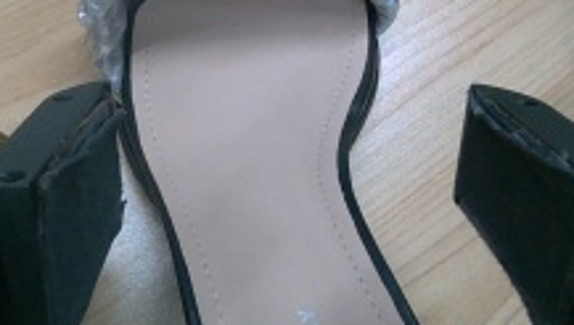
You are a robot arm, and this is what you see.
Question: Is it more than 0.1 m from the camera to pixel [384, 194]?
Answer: Yep

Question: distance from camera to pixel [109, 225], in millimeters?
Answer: That's 99 mm.

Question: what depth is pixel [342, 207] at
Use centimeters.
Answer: The camera is 14.7 cm from pixel [342, 207].

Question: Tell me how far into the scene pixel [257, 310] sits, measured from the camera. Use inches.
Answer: Close to 5.0 in.

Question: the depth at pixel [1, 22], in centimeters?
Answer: Approximately 18.0 cm.

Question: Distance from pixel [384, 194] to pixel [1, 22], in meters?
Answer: About 0.137 m, straight-line.

